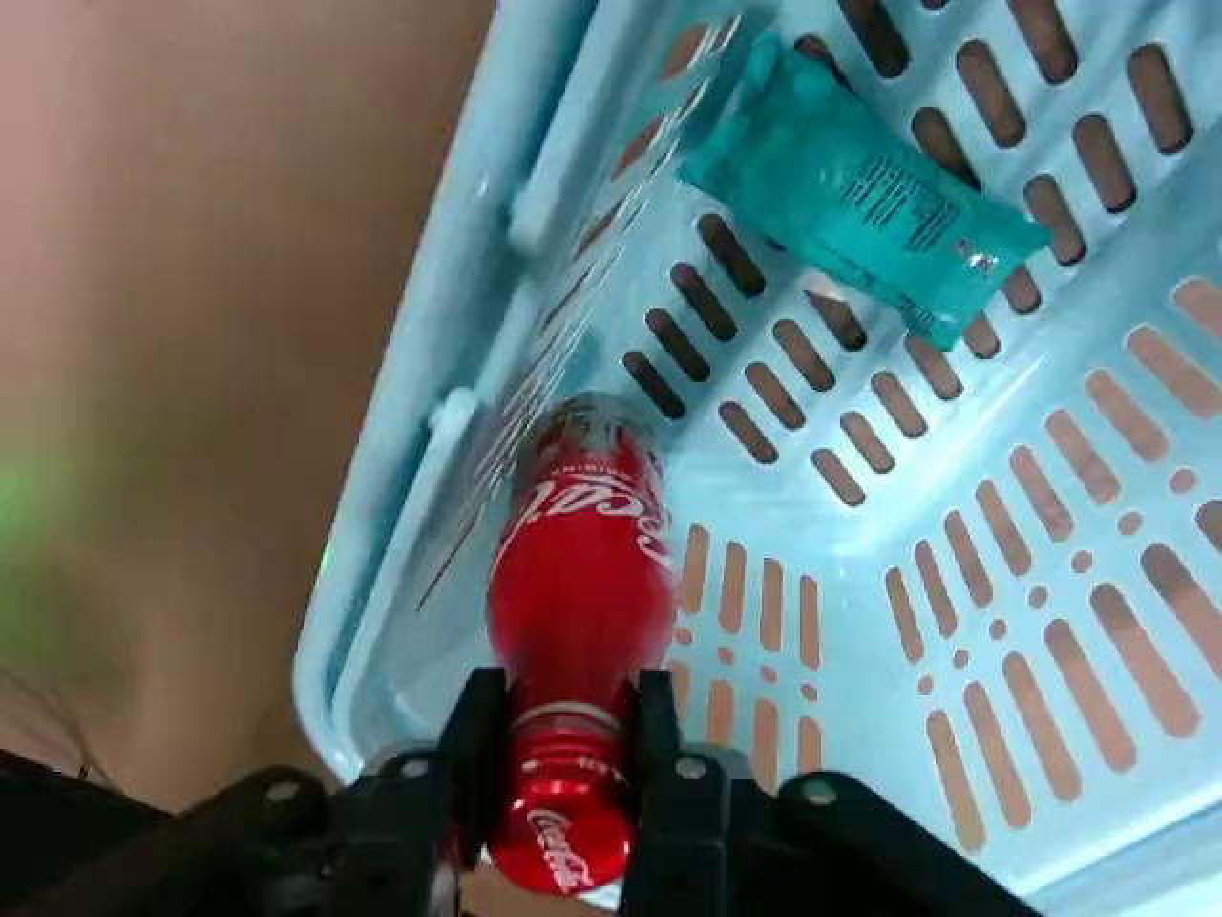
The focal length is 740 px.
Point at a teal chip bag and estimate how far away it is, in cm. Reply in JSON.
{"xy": [860, 180], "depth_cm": 25.3}
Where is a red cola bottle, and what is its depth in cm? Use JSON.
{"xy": [571, 574], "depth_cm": 16.8}
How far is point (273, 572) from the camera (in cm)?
43.5
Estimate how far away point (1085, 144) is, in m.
0.25
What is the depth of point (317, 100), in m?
0.28
